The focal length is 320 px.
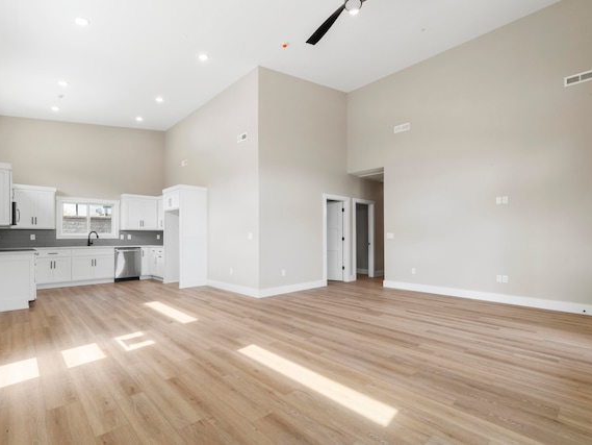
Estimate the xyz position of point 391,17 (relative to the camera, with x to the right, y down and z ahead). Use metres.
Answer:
(1.42, -3.04, 4.78)

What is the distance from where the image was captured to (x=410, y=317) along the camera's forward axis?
443 centimetres

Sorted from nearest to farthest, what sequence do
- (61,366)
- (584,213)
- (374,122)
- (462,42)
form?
1. (61,366)
2. (584,213)
3. (462,42)
4. (374,122)

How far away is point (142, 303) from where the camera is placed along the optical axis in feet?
18.2

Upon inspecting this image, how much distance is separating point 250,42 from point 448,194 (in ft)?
14.3

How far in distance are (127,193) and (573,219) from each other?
32.4ft

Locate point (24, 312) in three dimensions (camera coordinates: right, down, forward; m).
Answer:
(-4.26, 1.40, 5.03)

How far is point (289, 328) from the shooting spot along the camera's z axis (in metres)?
3.96

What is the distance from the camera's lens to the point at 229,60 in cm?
580

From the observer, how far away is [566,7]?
4.67 metres

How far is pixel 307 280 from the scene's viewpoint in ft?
21.9

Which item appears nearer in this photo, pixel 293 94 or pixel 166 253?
pixel 293 94

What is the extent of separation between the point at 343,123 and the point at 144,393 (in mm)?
6664

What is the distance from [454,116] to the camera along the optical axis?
5877 mm

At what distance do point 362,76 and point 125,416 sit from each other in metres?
6.86

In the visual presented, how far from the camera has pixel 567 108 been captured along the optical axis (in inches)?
185

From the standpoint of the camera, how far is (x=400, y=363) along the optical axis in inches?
114

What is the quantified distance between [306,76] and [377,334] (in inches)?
205

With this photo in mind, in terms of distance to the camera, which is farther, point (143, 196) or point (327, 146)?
point (143, 196)

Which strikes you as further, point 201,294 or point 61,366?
point 201,294

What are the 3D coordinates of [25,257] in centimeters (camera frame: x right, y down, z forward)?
(-444, 58, 526)

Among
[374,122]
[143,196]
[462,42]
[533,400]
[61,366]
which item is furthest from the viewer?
[143,196]

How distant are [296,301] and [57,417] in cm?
376
